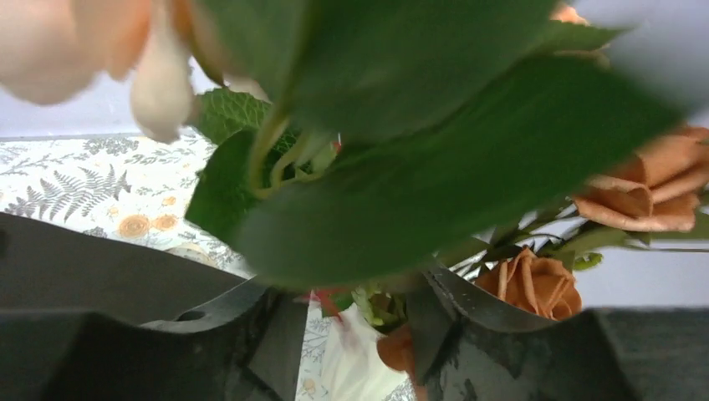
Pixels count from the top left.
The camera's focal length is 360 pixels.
How far is the surface at (141, 314) from the surface at (261, 340)?
0.425 m
How far are the surface at (11, 286) and the surface at (28, 215) from each other?
0.106 m
Length of the straight line joining the surface at (29, 338) and the surface at (98, 276)?
0.510 m
